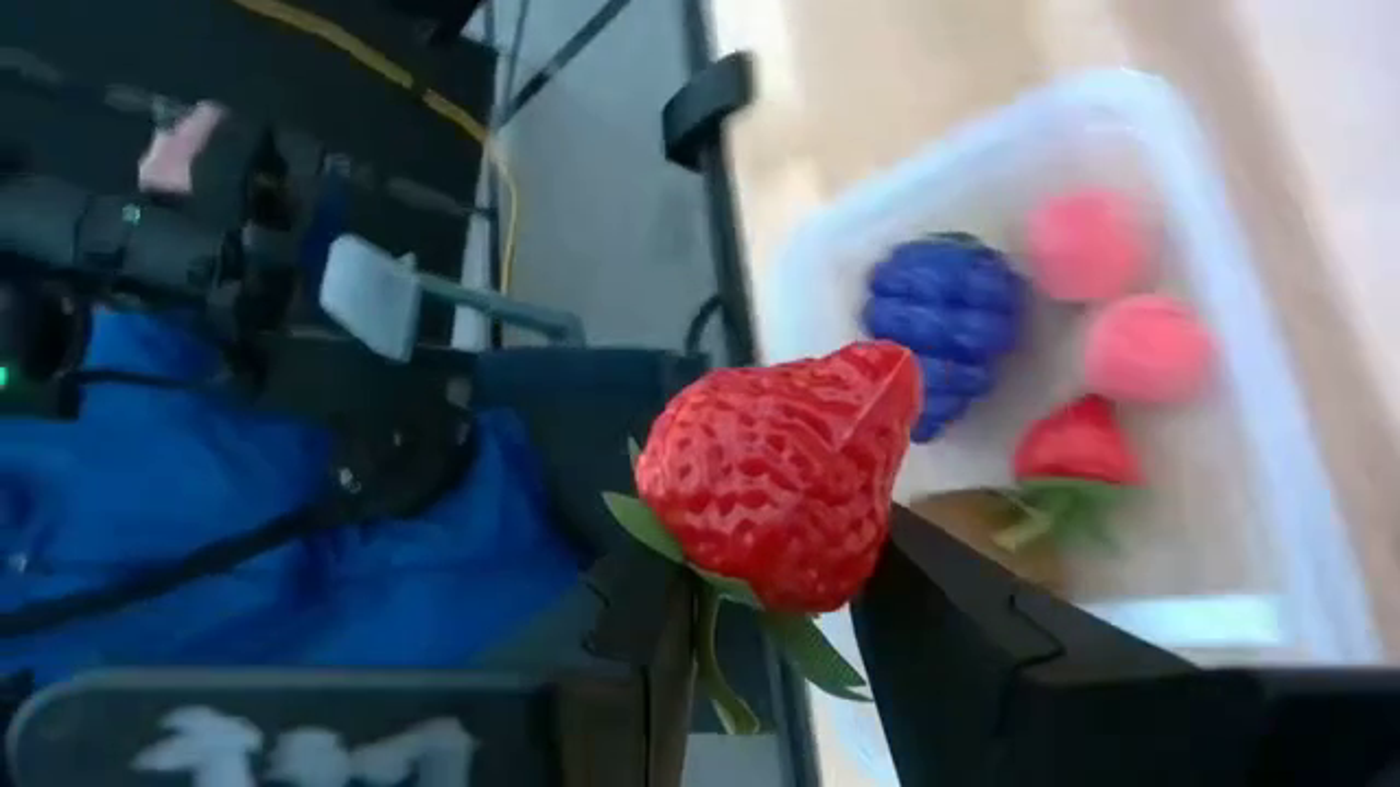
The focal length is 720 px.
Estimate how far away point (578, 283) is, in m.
1.903
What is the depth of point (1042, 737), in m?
0.054
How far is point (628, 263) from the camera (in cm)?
174.7
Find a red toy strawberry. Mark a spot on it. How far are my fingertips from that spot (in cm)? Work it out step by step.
Where the fingertips would meet: pixel (776, 520), depth ≈ 10.9 cm
Red toy strawberry: pixel (1072, 462), depth ≈ 18.6 cm
Forward = object depth − fingertip depth = 18.6 − 10.9 = 7.7 cm
Right of the fingertips ≈ 8.5 cm
Down from the fingertips ≈ -0.2 cm
Total distance = √(forward² + right² + down²) = √(7.7² + 8.5² + (-0.2)²) = 11.5 cm
